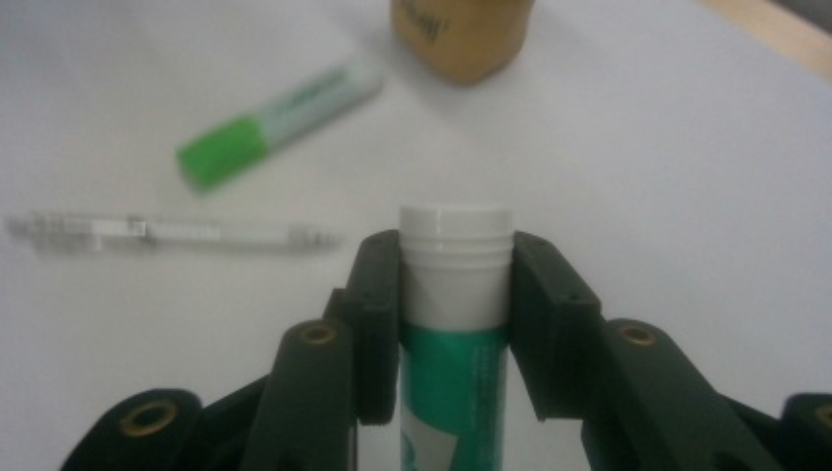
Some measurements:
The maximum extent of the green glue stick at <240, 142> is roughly 11.8 cm.
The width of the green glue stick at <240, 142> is 2.1 cm.
